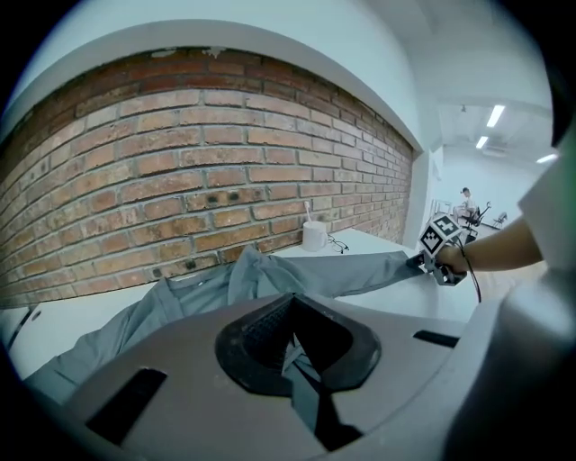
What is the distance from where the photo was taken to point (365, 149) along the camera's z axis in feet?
2.078

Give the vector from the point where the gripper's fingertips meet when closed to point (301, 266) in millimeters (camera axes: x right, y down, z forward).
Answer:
(22, 59, 296)

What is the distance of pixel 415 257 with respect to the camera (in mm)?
311

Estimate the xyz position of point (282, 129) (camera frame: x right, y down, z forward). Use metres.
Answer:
(-0.030, -0.330, 0.384)

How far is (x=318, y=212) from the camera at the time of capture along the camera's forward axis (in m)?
0.558

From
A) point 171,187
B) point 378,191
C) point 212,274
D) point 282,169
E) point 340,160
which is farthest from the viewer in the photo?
point 378,191

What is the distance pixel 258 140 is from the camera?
36.0 centimetres

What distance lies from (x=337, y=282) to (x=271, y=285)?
0.169 m

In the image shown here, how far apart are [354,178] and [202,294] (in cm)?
76.6

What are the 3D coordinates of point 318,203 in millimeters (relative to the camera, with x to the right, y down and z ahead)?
(111, -110, 545)

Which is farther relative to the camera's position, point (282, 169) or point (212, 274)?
point (282, 169)

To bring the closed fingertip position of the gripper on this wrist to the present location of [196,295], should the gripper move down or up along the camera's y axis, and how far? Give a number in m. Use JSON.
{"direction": "down", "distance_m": 0.100}

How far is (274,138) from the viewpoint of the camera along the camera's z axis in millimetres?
383

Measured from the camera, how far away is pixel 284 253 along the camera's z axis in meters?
0.483

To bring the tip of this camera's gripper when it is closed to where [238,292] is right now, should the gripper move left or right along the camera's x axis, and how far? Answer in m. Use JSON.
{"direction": "left", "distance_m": 0.127}

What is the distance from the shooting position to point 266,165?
39.7 centimetres

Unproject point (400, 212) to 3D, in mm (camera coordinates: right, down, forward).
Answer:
(1127, -183, 1176)

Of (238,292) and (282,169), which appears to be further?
(282,169)

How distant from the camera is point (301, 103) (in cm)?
38.5

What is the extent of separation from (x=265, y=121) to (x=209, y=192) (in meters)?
0.278

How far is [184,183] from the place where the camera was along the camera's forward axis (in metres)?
0.290

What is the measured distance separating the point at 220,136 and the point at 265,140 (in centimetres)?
13.7

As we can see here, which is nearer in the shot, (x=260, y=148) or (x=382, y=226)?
(x=260, y=148)

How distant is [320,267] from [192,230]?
0.391 metres

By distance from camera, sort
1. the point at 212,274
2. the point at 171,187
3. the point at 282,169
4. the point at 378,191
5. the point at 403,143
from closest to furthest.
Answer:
the point at 171,187, the point at 212,274, the point at 282,169, the point at 378,191, the point at 403,143

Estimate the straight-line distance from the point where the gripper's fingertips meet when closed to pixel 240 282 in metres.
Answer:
0.248

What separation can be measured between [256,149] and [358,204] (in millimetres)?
601
